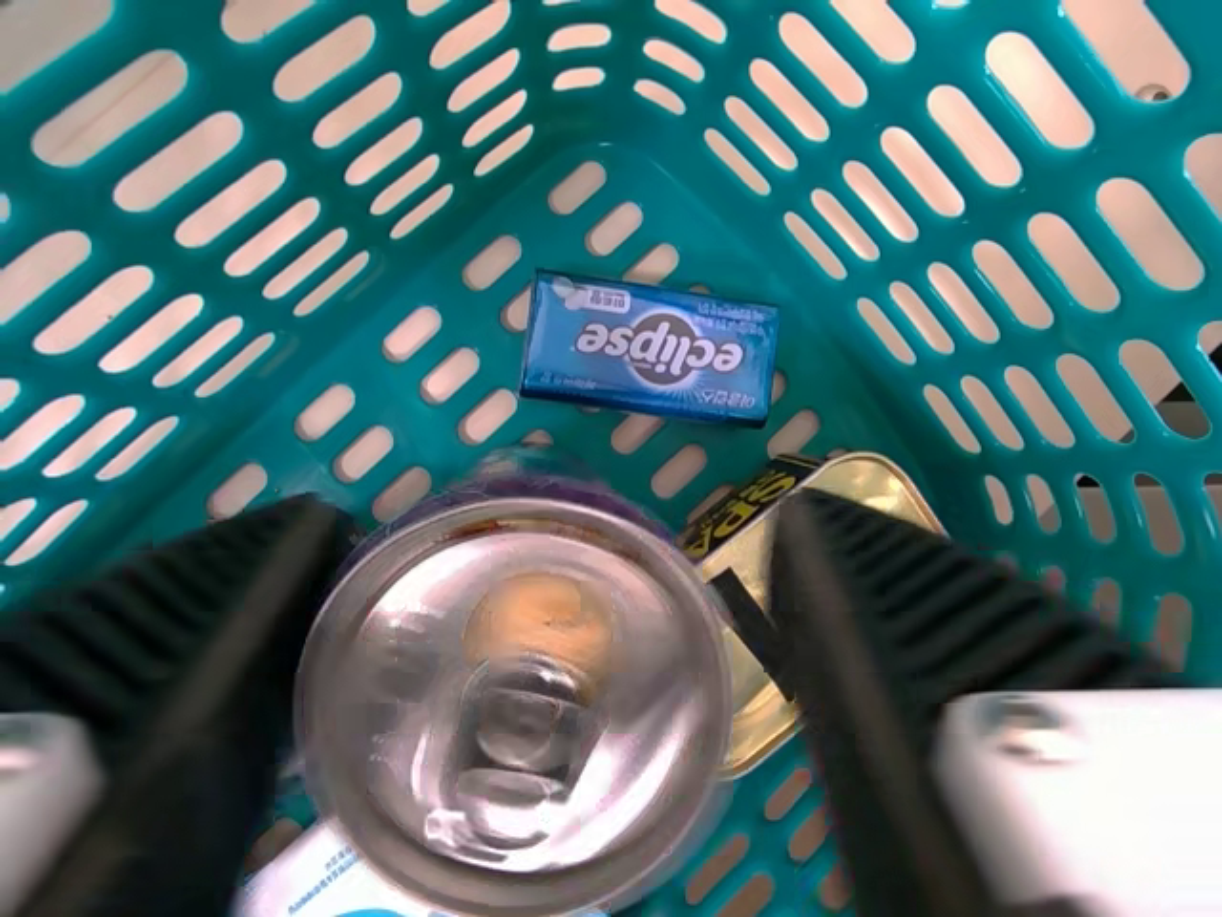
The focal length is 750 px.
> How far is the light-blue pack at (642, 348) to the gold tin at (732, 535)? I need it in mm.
About 61 mm.
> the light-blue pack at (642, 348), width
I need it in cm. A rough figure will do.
About 4 cm.
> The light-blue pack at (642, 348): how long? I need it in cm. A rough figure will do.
About 7 cm.
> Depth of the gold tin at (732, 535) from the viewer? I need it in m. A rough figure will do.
About 0.21 m.
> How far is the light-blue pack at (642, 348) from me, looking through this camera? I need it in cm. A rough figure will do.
About 22 cm.
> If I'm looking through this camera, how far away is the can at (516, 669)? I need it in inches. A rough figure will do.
About 4 in.
